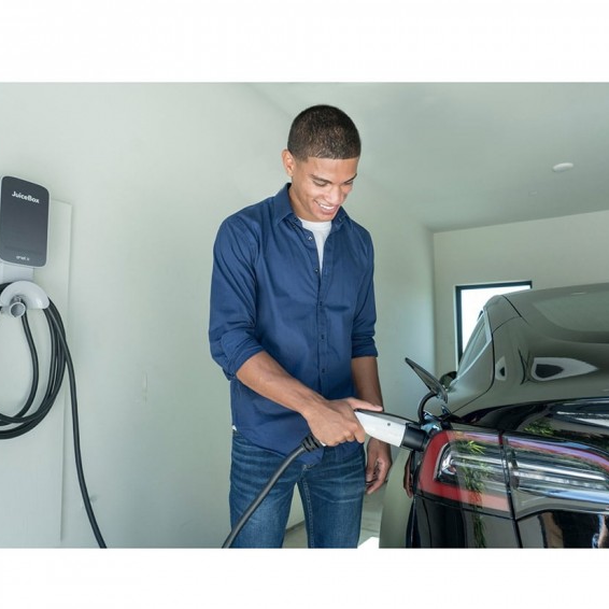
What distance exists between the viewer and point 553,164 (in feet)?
14.1

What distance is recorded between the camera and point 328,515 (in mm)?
1223

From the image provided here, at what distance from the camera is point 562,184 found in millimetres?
4844

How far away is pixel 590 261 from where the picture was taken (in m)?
5.78

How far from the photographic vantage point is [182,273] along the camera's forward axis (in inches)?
85.8

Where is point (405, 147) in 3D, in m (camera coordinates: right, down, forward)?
(0.81, -1.26, 3.87)

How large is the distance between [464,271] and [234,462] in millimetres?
5857

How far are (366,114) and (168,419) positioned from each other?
2458 millimetres

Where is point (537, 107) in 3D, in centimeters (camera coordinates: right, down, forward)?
(160, -135, 329)

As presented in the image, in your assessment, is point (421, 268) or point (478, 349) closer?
point (478, 349)

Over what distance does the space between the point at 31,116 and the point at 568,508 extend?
72.2 inches

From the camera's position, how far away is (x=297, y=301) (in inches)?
47.5

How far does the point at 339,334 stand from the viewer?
127 cm

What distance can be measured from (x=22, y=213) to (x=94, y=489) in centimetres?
99

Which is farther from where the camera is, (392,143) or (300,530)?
(392,143)

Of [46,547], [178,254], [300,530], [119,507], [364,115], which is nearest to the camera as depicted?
[46,547]

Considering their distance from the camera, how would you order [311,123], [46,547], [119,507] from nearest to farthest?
[311,123] < [46,547] < [119,507]

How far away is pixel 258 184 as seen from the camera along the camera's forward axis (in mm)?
2763

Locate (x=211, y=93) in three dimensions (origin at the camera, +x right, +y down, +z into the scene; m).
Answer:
(-0.48, -1.09, 2.46)

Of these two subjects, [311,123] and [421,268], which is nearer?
[311,123]

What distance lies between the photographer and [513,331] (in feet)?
3.40

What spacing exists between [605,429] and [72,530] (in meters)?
1.66

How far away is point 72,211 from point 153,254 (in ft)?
1.30
